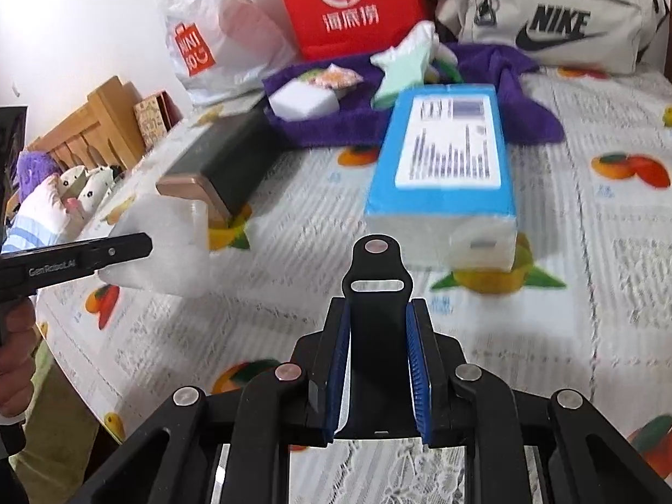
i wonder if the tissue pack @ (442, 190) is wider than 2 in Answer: yes
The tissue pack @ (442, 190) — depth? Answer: 8 in
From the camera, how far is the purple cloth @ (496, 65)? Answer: 14 in
